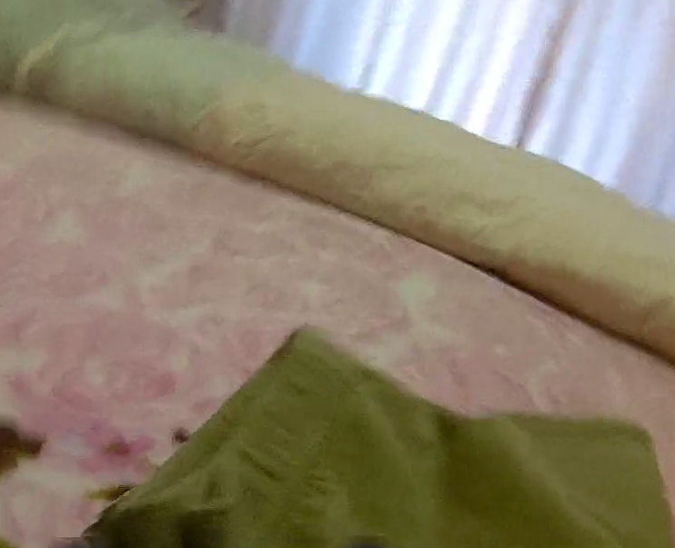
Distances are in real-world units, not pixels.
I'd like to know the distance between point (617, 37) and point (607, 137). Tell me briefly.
Around 0.28 meters, point to point.
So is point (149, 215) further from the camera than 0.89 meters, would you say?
nope
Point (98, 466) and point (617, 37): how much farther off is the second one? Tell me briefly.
1.44 meters behind.
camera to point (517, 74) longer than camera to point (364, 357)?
yep
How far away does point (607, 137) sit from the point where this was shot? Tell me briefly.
Close to 1.71 meters.
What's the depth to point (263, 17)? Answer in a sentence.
That's 1.83 meters.
